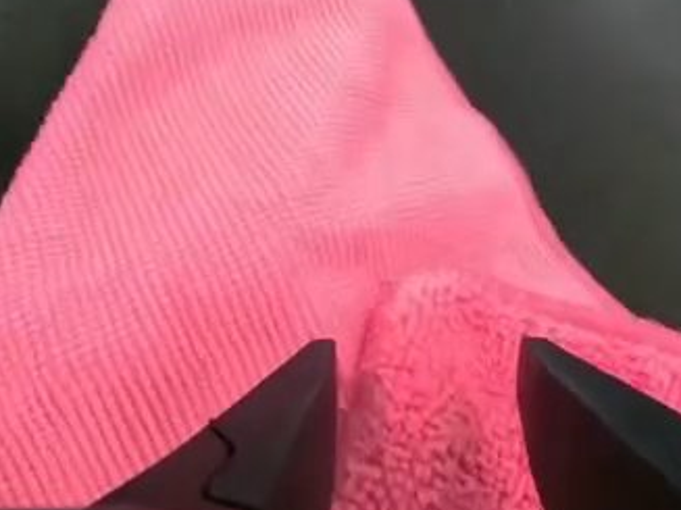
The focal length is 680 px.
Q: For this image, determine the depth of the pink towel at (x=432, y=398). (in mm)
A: 116 millimeters.
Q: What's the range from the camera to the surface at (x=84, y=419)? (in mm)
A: 115 millimeters.
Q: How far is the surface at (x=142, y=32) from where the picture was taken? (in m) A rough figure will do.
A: 0.15 meters.
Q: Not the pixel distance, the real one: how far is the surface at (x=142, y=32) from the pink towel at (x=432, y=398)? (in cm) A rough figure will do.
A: 10 centimeters.
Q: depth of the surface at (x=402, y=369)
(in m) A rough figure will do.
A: 0.12 meters.
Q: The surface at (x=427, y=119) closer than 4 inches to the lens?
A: No.
